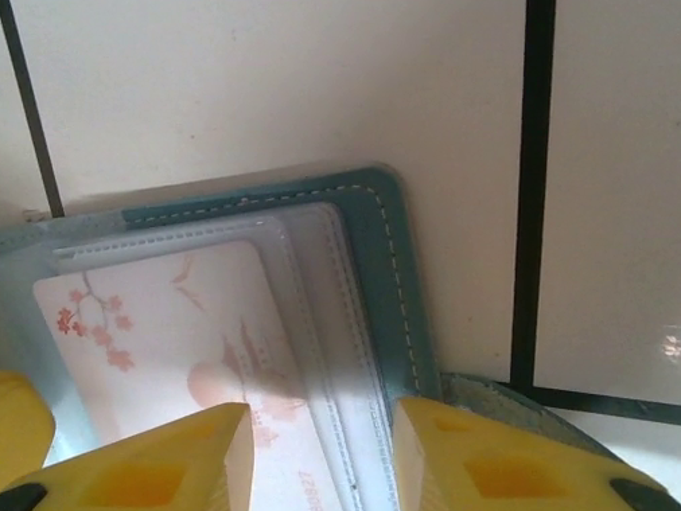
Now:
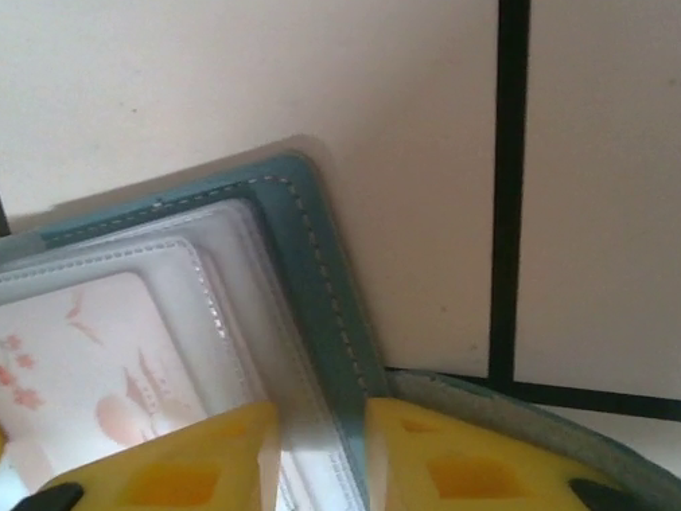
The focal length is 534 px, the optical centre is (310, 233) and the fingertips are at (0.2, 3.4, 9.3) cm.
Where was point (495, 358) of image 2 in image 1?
[516, 365]
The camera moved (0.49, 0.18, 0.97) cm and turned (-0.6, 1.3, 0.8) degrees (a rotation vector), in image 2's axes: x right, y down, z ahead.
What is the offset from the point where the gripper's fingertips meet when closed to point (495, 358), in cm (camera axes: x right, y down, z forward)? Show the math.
Match in image 1: (516, 365)
Lens distortion: small
Without the rotation = (516, 365) rotated by (0.6, -1.3, -0.8) degrees = (503, 355)
Parallax in x = 503 − 495 = 8 px, too small to triangulate
Depth by eye ≈ 8.5 cm
Right of the camera = (x − centre x) × depth ÷ focal length = (495 − 310) × 8.5 ÷ 534 = 2.9 cm
Down from the camera = (y − centre y) × depth ÷ focal length = (358 − 233) × 8.5 ÷ 534 = 2.0 cm
From the fingertips = (right, down, depth) − fingertips = (2.9, 2.0, 8.5) − (0.2, 3.4, 9.3) = (2.7, -1.4, -0.8) cm
Would the fingertips close on that exact spot? maybe
